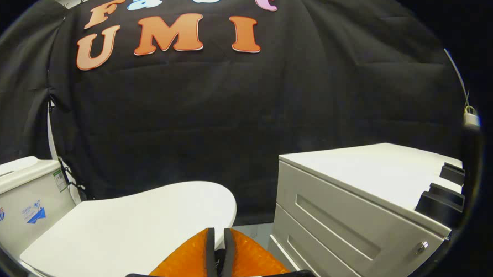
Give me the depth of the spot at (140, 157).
~91.8 centimetres

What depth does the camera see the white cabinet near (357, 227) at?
~17.8 centimetres

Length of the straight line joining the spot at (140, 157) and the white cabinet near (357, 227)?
~107.9 centimetres

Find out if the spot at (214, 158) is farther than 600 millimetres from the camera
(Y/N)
Y

